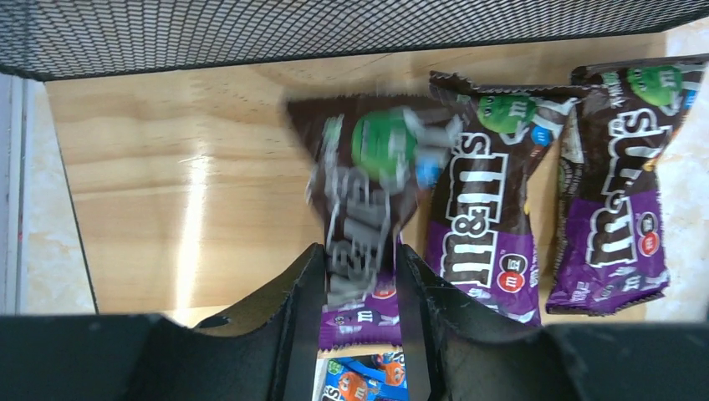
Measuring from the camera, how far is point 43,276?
0.352 m

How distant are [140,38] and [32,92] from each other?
11.25 inches

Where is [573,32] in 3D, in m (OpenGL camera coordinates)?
(0.095, 0.075, -0.160)

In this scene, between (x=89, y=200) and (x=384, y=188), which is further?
(x=89, y=200)

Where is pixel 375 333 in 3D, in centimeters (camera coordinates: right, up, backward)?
(0.7, -6.3, -17.2)

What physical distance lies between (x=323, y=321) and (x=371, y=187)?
7.3cm

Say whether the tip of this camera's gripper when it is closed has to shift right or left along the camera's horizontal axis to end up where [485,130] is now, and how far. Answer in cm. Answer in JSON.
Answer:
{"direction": "right", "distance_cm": 4.9}

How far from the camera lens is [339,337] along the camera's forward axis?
0.562ft

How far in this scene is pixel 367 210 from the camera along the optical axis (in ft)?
0.440

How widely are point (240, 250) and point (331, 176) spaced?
0.239 feet

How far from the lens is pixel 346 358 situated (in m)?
0.362

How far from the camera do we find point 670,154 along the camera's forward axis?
347mm

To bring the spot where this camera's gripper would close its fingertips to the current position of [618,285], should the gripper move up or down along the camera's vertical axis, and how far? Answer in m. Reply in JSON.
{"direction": "down", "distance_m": 0.020}

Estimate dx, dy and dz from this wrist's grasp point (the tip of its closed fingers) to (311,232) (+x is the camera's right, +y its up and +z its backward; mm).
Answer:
(-24, 4, -28)

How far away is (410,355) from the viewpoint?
10.6cm

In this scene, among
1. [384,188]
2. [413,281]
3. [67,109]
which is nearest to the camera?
[413,281]

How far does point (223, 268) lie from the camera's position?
7.05 inches

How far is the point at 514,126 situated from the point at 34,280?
0.450 meters

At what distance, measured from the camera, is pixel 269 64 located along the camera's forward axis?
0.530 feet

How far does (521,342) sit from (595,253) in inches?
5.71

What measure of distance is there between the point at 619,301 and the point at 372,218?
0.439ft

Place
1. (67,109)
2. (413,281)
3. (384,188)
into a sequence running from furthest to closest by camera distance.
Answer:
(67,109)
(384,188)
(413,281)

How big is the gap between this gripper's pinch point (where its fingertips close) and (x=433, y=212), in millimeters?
38

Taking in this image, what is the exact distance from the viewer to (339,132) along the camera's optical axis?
131 mm

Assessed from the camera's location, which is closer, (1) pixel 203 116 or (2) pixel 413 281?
(2) pixel 413 281

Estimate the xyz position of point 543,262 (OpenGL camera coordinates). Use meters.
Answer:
(0.091, -0.031, -0.180)

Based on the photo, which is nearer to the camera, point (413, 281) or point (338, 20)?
point (413, 281)
